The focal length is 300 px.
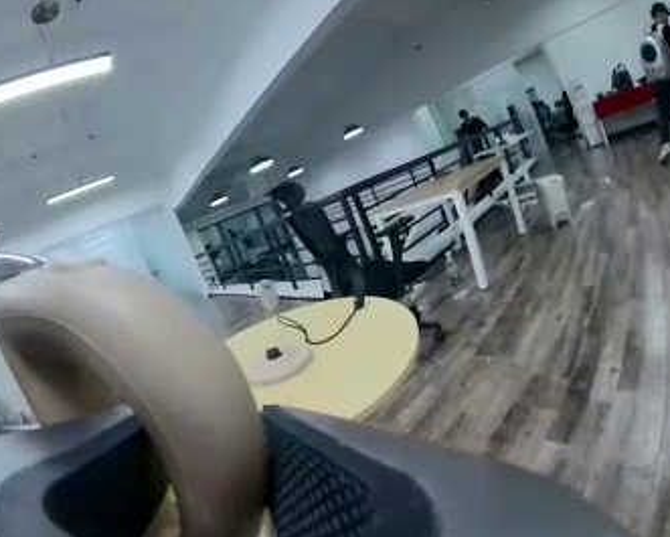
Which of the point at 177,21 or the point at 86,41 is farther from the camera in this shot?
the point at 177,21

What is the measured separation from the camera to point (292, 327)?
844 mm

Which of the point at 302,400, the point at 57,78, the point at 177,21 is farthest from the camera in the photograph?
the point at 177,21

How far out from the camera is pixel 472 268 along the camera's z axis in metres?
2.701

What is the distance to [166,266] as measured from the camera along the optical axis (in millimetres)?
5005

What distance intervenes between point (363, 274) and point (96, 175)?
5.305 m

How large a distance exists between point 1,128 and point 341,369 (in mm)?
4675

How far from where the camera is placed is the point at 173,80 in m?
3.387

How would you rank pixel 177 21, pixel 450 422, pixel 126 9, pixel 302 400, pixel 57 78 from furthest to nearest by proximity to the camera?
pixel 177 21, pixel 126 9, pixel 57 78, pixel 450 422, pixel 302 400

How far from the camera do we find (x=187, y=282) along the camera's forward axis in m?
5.214

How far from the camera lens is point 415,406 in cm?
141.0

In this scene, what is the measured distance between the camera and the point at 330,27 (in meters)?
1.932

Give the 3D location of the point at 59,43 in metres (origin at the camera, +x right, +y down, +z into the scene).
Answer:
(-2.472, -2.284, 1.701)

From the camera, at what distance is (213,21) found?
2452 millimetres

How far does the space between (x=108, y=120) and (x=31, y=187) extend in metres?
2.039

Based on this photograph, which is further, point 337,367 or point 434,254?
point 434,254

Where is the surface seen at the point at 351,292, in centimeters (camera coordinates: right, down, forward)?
(8.9, 13.1, 172.2)

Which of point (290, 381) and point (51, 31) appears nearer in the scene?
point (290, 381)

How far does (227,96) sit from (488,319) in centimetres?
314.2

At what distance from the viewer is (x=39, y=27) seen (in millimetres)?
1381

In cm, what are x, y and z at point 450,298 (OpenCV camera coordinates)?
(84.1, 21.8, 233.0)

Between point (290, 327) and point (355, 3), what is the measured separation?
214.1 cm

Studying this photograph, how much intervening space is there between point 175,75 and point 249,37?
182.6cm
